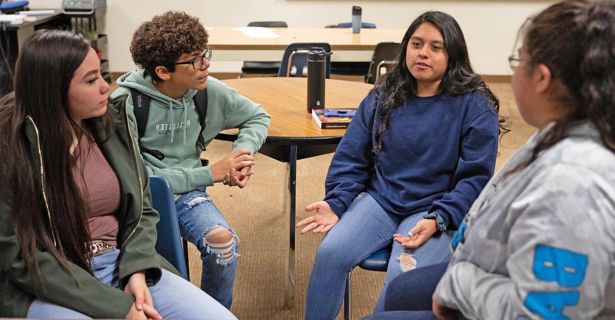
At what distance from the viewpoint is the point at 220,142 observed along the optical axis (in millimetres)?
4027

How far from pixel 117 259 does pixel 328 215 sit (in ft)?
2.10

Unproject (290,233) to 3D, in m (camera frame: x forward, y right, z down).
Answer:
(2.04, -0.07, 0.29)

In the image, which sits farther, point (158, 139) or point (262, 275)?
point (262, 275)

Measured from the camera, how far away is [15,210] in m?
1.10

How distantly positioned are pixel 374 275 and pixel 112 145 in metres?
1.40

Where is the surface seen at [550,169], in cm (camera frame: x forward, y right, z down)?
(74, 35, 1)

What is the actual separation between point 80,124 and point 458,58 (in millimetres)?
1120

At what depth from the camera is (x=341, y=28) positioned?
14.0 ft

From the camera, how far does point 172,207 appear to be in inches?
55.4

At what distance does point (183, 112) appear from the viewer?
171cm

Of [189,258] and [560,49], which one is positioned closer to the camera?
[560,49]

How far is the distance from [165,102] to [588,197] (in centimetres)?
133

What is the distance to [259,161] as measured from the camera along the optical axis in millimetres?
3674

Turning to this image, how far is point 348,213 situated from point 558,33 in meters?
0.97

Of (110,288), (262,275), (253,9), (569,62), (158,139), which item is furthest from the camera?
(253,9)

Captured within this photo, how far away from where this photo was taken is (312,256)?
244 cm

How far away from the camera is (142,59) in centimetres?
165

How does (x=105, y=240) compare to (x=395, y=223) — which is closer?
(x=105, y=240)

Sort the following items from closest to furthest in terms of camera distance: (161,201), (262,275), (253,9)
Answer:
(161,201) → (262,275) → (253,9)

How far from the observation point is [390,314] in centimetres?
108

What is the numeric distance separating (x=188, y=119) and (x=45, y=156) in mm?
612

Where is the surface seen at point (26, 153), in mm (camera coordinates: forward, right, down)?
(1139, -629, -15)
